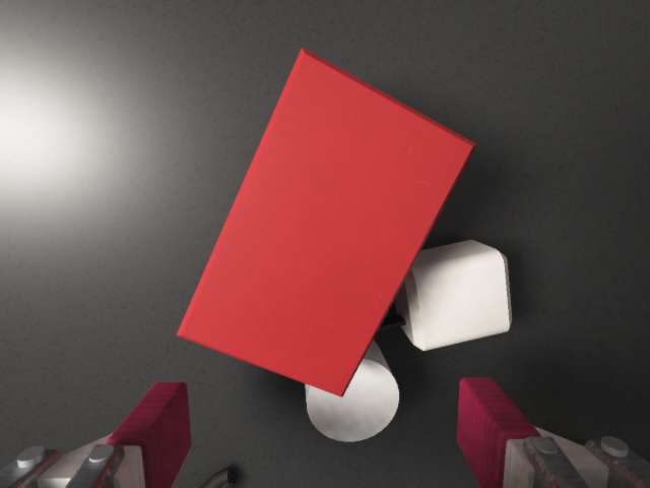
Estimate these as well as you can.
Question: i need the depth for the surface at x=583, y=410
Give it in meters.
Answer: 0.163 meters

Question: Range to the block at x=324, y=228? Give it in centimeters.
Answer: 8.9 centimeters

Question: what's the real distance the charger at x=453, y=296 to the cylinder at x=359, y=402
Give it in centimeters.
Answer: 4.9 centimeters

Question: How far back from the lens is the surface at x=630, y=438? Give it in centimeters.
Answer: 16.9 centimeters

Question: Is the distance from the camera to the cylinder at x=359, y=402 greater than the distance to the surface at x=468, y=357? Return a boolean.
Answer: False

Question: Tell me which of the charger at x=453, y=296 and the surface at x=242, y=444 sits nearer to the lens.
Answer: The charger at x=453, y=296

